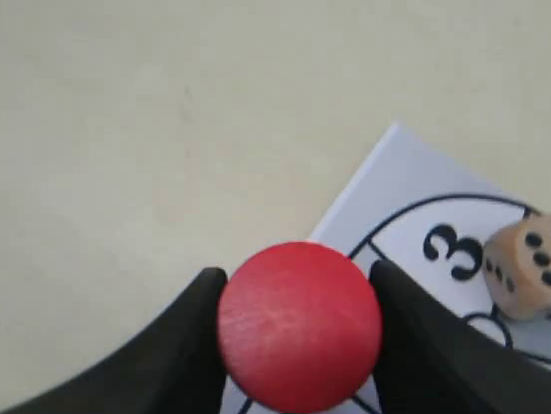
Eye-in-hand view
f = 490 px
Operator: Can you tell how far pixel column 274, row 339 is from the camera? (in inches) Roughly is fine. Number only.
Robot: 4
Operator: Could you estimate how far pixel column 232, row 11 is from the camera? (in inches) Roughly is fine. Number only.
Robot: 10
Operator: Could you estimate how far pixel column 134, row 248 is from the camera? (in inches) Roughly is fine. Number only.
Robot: 8
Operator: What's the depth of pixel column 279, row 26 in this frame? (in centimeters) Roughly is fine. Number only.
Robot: 25
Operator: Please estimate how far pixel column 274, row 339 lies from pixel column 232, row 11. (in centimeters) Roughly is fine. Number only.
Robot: 21
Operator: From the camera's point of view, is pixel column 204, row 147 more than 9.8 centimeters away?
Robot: yes
